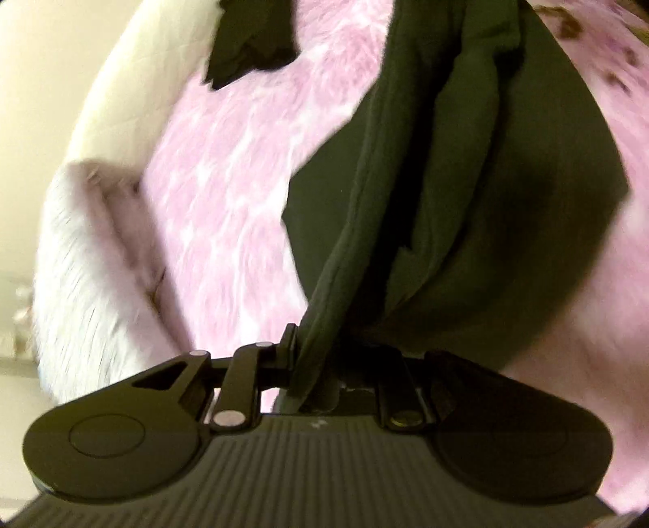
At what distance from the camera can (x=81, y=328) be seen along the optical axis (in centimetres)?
42.5

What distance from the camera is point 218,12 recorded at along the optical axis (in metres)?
0.567

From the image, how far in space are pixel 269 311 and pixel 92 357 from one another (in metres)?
0.370

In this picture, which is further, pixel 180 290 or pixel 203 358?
pixel 180 290

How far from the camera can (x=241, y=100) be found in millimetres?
489

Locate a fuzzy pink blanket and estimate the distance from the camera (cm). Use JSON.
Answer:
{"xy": [227, 195], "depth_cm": 47.0}

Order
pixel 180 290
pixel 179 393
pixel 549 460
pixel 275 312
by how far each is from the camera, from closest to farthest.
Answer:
pixel 549 460 → pixel 179 393 → pixel 275 312 → pixel 180 290

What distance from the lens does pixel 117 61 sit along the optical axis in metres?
0.540

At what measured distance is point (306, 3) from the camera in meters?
0.416

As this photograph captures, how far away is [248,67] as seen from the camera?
0.495 m

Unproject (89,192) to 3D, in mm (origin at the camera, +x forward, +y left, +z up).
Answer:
(607, 613, 192)

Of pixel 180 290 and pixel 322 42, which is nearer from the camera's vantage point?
pixel 322 42

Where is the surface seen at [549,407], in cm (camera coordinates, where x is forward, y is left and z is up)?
(5.7, -5.9, -3.7)

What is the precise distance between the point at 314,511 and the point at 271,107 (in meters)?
0.493

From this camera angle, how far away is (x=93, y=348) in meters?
0.416

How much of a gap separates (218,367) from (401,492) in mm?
70

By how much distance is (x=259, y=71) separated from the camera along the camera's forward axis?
1.542 ft

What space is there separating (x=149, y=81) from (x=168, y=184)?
0.326 metres

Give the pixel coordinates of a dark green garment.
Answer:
[466, 182]
